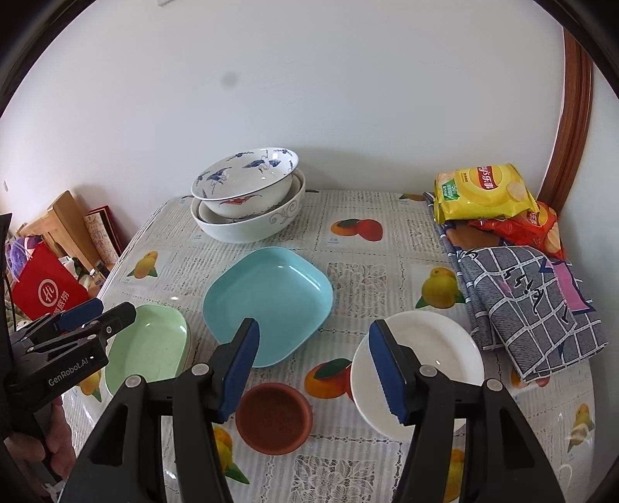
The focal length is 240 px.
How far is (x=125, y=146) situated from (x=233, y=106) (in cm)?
34.4

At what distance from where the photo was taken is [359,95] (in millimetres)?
337

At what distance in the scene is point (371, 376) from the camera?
7.31 inches

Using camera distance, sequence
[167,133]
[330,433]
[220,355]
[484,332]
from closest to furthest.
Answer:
[220,355] → [330,433] → [484,332] → [167,133]

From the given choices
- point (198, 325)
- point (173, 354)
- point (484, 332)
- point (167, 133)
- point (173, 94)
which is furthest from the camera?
point (167, 133)

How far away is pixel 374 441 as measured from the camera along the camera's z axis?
18.0 cm

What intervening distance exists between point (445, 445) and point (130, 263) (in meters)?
0.527

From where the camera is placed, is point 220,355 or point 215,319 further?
point 215,319

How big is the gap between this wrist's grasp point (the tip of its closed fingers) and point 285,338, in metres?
0.145

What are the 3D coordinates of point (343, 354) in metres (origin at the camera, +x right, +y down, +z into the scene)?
(0.032, 0.099, 0.248)

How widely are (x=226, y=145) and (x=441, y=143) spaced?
43.1 cm

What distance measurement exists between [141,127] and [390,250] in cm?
61.5

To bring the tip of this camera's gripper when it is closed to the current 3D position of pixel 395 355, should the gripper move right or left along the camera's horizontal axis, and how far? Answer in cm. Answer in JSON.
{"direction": "right", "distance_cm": 2.9}

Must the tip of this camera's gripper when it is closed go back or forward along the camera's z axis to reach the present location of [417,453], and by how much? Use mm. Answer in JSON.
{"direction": "back", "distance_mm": 89}

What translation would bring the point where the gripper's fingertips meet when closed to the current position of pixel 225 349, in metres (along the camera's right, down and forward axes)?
(-0.036, -0.003, -0.044)

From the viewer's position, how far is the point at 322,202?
0.438 metres

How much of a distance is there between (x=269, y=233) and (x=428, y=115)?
356 mm

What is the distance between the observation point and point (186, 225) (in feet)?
1.415

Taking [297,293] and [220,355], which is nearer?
[220,355]

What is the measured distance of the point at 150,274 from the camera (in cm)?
35.2

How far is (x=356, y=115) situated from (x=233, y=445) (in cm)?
51.6

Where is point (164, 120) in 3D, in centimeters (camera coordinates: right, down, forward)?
(-33.6, -32.0, 38.3)

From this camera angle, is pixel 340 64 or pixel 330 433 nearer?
pixel 330 433

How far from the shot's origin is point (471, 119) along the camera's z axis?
32.0cm

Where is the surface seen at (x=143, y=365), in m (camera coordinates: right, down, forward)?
(-0.229, 0.135, 0.236)

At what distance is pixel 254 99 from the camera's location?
356 mm

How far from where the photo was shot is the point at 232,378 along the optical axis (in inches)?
2.89
